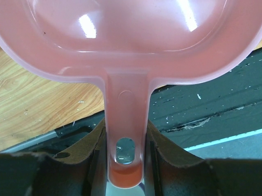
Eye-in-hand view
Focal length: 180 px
Question: Now find how far the translucent pink plastic dustpan at (123, 41) is from the surface at (141, 23).
Answer: 1.6cm

Question: 17cm — is the surface at (183, 32) closer than that to the camera? (Y/N)
Answer: Y

Question: Please report the distance between the lens and the surface at (141, 23).
Answer: 11.2cm

Question: What distance separates the surface at (196, 117) from the camera?
Answer: 21.1cm

Question: What's the distance to the translucent pink plastic dustpan at (123, 41) from the camera position?
Answer: 11.8cm

Question: What is the Euclidean distance between the surface at (127, 42) and the surface at (64, 49)?
Answer: 4.3cm

Question: Estimate, in the real 3D scene, the distance from the surface at (129, 117) to the surface at (196, 117).
Answer: 12.9cm

